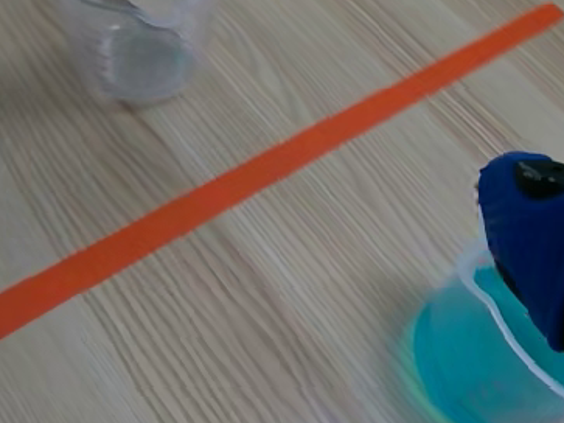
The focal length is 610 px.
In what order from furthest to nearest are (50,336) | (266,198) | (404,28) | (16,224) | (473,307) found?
1. (404,28)
2. (266,198)
3. (16,224)
4. (50,336)
5. (473,307)

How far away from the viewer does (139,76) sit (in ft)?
1.057

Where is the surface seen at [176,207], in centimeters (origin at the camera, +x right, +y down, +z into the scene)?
(-5.6, -0.2, 32.6)

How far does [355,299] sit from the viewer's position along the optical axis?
32.1 centimetres

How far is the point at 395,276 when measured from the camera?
332 millimetres

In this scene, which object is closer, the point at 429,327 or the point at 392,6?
the point at 429,327

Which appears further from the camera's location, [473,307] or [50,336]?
[50,336]

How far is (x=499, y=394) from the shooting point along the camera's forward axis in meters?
0.245

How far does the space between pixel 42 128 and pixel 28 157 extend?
2.0cm

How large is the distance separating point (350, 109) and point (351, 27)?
2.96 inches

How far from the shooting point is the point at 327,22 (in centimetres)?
41.5

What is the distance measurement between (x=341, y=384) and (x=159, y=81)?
18.5 cm

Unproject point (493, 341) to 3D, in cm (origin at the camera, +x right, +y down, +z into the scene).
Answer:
(8.0, 4.9, 23.4)

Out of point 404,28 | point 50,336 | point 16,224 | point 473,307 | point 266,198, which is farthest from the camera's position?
point 404,28

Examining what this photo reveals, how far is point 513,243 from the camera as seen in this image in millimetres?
102

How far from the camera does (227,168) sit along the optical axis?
34.3 cm

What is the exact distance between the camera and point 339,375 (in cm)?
30.1

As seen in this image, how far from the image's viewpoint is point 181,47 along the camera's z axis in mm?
313

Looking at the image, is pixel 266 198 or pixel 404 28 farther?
pixel 404 28

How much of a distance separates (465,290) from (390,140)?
0.146 meters

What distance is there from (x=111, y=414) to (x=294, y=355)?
0.087m

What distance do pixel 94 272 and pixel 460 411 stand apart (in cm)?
18.3

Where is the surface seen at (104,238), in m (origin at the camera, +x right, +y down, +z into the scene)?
(-0.089, 0.013, 0.310)
